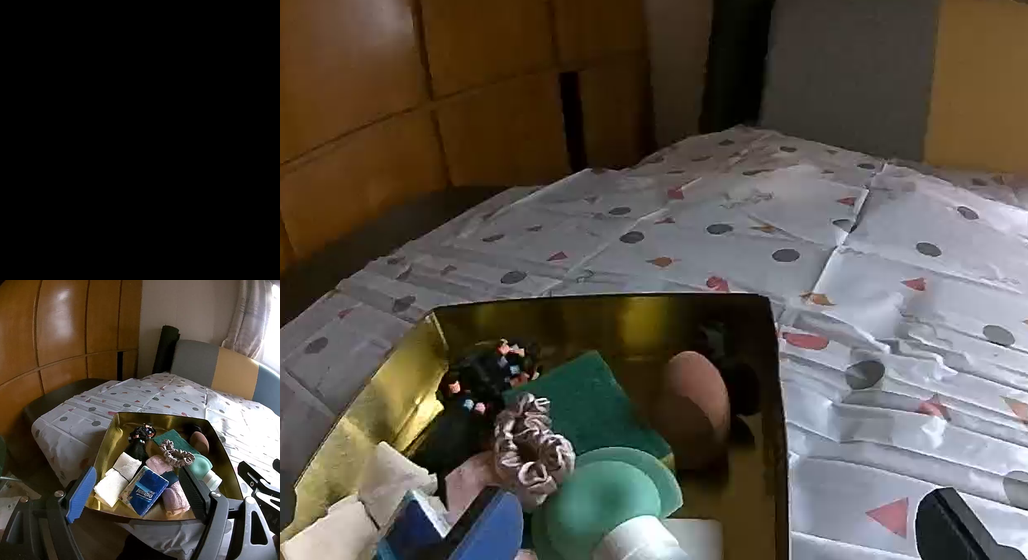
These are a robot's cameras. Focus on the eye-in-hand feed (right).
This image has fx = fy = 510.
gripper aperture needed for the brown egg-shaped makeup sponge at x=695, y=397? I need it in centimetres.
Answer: roughly 4.2 centimetres
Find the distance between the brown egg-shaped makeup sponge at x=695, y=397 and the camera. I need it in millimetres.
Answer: roughly 276 millimetres
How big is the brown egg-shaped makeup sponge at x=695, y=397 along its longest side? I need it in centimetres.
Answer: roughly 6.9 centimetres
